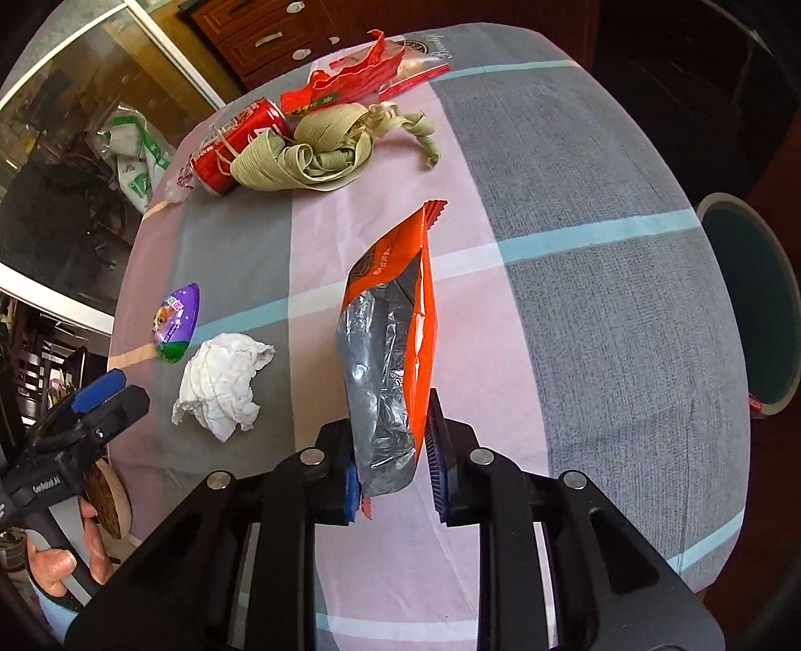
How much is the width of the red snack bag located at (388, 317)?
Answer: Just about 2.6 centimeters.
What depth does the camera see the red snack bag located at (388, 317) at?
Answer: 8.0 centimeters from the camera.
